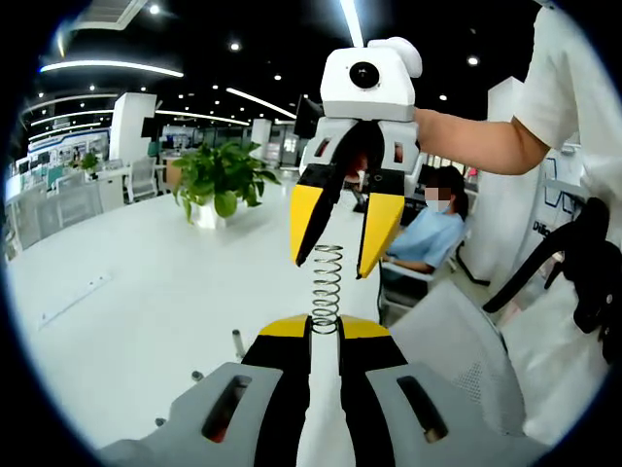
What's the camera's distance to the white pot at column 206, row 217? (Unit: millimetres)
That's 620 millimetres.
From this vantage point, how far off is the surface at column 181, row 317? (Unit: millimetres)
Maybe 278 millimetres.
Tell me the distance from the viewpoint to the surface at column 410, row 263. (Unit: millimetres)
976 millimetres, roughly.
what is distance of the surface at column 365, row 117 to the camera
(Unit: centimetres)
Roughly 14.5 centimetres from the viewpoint.
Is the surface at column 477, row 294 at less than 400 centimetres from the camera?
yes
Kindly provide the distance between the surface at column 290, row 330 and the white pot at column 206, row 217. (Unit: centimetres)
Around 65.0 centimetres, point to point.
